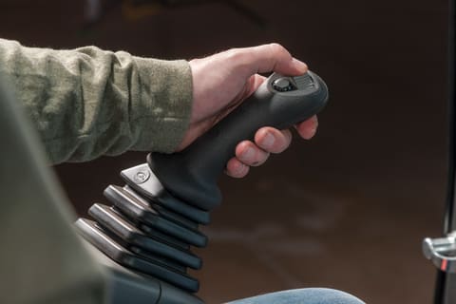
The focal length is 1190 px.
the black joystick grip overall length - 16.4 cm
